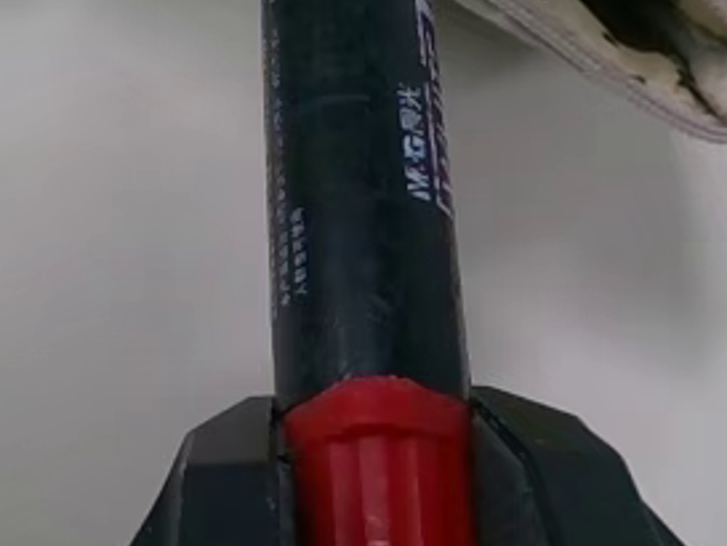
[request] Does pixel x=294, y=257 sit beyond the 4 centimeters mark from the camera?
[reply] yep
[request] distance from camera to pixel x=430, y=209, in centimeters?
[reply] ~9.9 centimeters
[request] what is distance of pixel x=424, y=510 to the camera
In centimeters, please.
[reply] ~7.9 centimeters
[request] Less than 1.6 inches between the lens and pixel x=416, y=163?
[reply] nope
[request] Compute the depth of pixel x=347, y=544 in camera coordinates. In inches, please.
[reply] ~3.0 inches
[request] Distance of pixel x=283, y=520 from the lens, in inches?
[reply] ~2.8 inches
